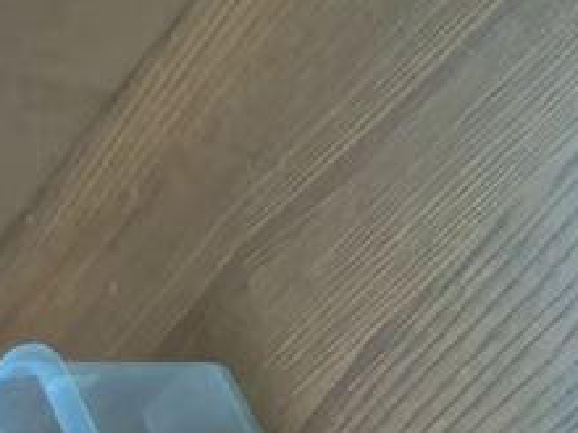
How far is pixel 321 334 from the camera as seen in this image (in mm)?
505

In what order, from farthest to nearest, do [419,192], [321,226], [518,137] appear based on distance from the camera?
[321,226]
[419,192]
[518,137]

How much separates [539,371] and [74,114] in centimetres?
36.3

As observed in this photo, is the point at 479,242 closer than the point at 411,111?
Yes

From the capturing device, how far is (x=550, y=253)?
0.420 metres

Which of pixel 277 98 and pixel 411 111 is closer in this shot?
pixel 411 111

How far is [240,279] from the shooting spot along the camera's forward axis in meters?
0.545

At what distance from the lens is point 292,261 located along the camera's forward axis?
0.521 m

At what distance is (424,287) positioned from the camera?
0.465 m

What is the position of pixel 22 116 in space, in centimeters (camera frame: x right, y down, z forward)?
(-16.8, -6.6, 59.2)

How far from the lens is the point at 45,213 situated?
0.660 meters

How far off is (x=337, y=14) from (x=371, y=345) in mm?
196

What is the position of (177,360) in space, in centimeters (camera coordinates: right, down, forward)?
(-6.8, 9.3, 57.5)

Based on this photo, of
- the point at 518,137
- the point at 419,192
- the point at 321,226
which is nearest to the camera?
the point at 518,137

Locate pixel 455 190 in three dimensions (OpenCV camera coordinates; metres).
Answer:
(0.091, -0.014, 0.455)

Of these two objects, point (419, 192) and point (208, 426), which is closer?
point (419, 192)

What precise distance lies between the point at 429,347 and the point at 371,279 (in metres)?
0.052

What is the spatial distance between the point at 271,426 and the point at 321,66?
21.8 cm

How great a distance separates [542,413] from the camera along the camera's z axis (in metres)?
0.419

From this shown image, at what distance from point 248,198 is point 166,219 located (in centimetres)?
7.0

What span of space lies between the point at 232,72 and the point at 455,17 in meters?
0.161

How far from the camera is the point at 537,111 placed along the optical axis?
42.7 cm

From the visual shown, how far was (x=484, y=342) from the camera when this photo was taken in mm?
441
